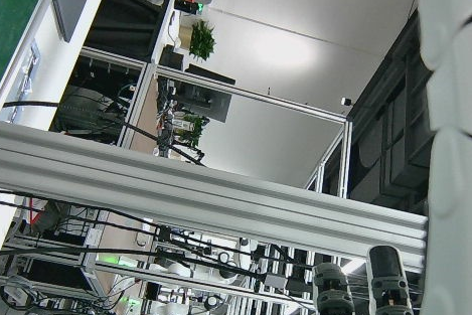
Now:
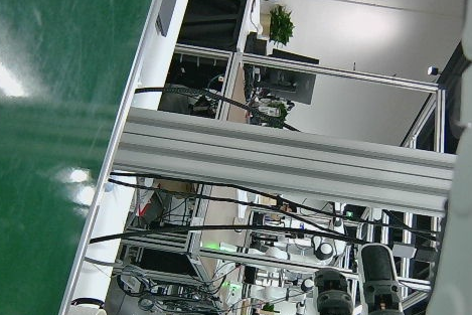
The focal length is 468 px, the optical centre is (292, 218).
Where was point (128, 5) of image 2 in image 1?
out of view
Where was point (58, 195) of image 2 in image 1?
out of view
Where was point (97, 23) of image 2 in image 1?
out of view
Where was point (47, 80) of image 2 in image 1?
out of view
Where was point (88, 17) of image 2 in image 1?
out of view
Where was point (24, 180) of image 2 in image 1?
out of view
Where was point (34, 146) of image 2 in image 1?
out of view
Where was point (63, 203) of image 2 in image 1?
out of view
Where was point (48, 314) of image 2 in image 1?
out of view
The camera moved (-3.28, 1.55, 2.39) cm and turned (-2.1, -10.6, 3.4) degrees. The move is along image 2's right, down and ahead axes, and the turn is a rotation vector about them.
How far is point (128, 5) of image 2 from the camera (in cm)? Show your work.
In image 1: out of view, so can't triangulate
Depth ~ 30.8 cm
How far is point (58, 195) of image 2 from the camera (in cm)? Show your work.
In image 1: out of view, so can't triangulate
Depth ~ 24.9 cm
